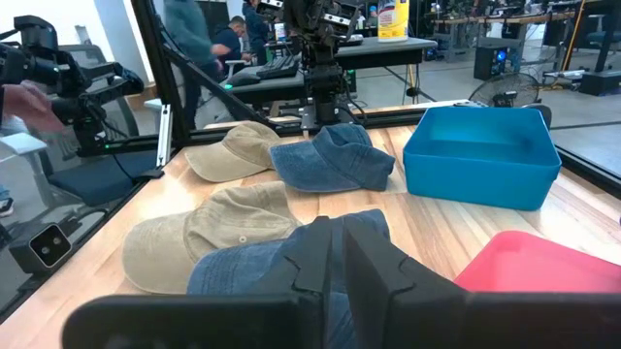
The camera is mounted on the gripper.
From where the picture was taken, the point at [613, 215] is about 0.371 metres away.
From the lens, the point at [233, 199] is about 0.435 metres away.
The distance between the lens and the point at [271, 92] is 1.088 metres.
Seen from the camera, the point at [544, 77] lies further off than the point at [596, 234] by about 3.733 metres.
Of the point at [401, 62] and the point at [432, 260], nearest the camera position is the point at [432, 260].
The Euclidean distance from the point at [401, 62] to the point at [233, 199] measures 0.859 metres.
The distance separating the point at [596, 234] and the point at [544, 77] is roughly 4.858 metres.
